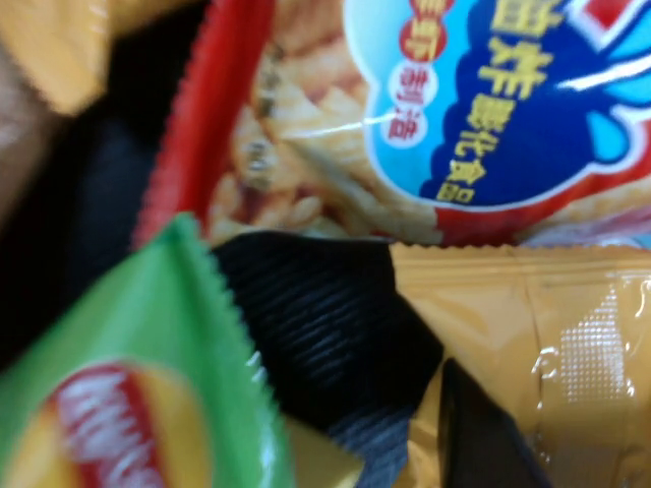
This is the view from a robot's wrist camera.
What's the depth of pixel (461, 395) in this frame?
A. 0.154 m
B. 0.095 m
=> B. 0.095 m
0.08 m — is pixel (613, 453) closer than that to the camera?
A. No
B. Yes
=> A. No
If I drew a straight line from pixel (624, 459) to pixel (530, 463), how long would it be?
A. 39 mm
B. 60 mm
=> A. 39 mm
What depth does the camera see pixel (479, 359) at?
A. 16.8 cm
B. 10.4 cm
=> B. 10.4 cm
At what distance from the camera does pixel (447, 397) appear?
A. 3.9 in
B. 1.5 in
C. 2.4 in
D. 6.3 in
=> A. 3.9 in
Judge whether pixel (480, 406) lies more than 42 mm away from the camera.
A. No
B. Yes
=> B. Yes
